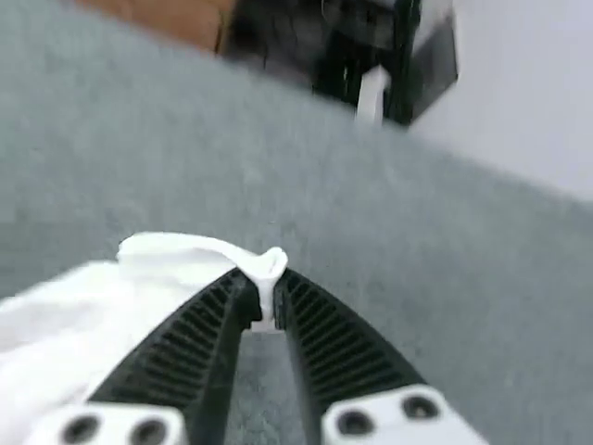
Input: does the grey worktop @ x=435, y=241 exceed 80 cm in distance from the camera
(yes/no)
Output: no
Input: Pixel x=316, y=249 is how far from the camera? Use cm.
Output: It's about 35.1 cm away.
Input: distance camera pixel x=259, y=374
Use cm.
Output: Pixel x=259, y=374 sits about 29.9 cm away.
Input: What's the distance from my viewpoint to pixel x=126, y=429? Use cm.
Output: 7.2 cm or so.
Input: camera to pixel x=346, y=258 distance pls
Use cm.
Output: The depth is 35.7 cm.
Input: Which sits further from the lens, pixel x=51, y=425 or pixel x=185, y=142?
Output: That would be pixel x=185, y=142.
